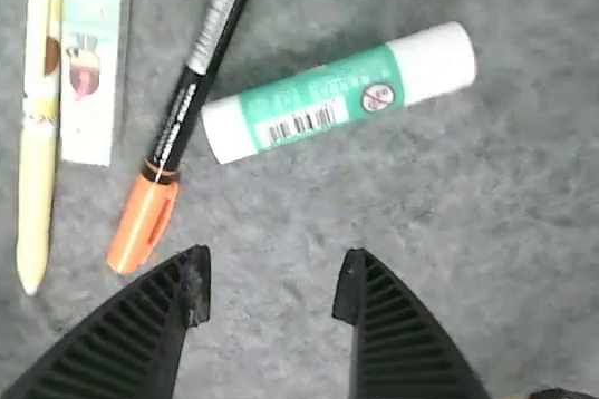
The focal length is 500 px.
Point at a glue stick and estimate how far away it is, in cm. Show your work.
Position in the image: (337, 94)
Edges: (208, 137), (472, 49)
Apparent size = sqrt((472 - 208)^2 + (137 - 49)^2) = 278 px
True size ≈ 8.1 cm
Distance from the camera = focal length * true size / apparent size = 500 * 8.1 / 278 = 14.6 cm
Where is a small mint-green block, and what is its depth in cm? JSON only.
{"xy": [94, 60], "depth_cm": 14.7}
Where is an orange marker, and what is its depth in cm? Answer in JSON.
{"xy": [192, 104], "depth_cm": 16.1}
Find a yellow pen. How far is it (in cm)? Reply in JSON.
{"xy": [39, 104], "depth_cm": 15.9}
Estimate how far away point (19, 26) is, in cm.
15.8
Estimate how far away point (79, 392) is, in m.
0.081
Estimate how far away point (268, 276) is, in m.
0.198
